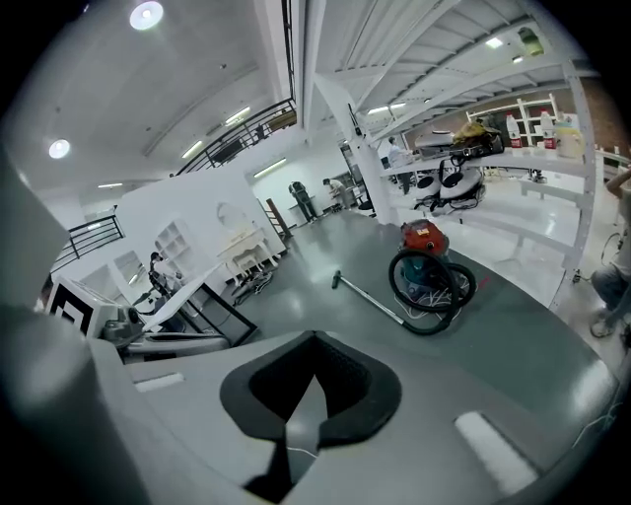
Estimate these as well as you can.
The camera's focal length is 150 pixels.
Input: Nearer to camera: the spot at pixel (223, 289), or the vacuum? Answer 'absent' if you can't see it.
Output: The vacuum.
